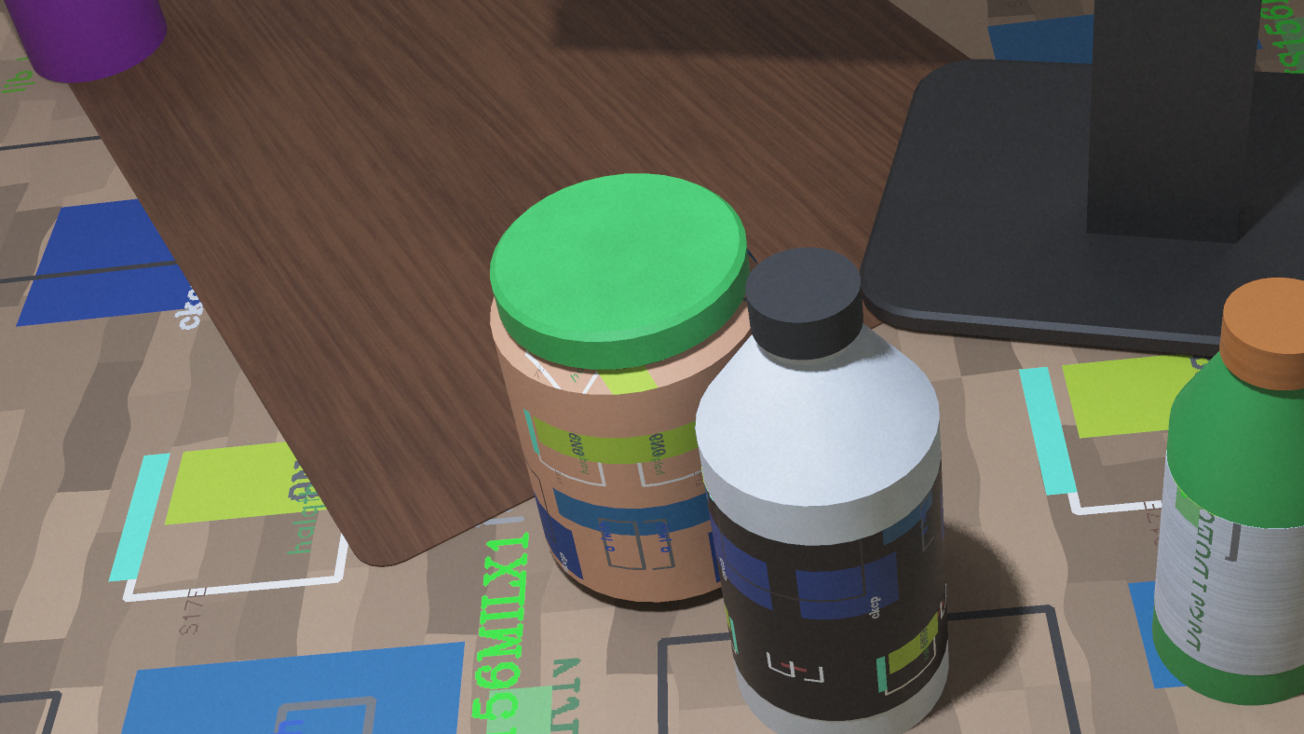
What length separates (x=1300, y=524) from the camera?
19.38 inches

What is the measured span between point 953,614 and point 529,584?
14.3 cm

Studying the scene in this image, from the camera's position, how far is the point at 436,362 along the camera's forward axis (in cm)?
70.9

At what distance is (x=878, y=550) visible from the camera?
497mm

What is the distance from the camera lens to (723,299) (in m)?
0.534

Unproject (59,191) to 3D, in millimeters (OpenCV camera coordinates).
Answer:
(-271, -80, 833)

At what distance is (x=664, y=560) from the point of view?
584mm

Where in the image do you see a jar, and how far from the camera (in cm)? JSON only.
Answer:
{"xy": [620, 372], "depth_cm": 53.4}

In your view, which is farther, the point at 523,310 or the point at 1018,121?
the point at 1018,121

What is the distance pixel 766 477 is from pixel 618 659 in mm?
134

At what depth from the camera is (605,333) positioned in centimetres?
52.5

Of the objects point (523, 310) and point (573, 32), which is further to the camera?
point (573, 32)

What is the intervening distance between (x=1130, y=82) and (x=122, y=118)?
0.478 metres

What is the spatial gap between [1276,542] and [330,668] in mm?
303

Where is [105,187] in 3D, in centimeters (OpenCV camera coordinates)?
(-24.9, -8.2, 83.0)

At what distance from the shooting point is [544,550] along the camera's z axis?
63.1 centimetres

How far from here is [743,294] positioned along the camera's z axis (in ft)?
1.795
